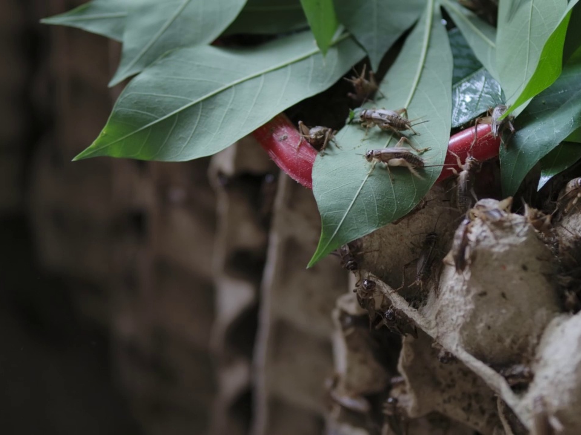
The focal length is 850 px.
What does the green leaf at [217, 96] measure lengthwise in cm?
Estimated 10.0 cm.
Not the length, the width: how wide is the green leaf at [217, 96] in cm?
That'd be about 3.3 cm.
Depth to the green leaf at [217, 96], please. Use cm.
That's 28.0 cm.
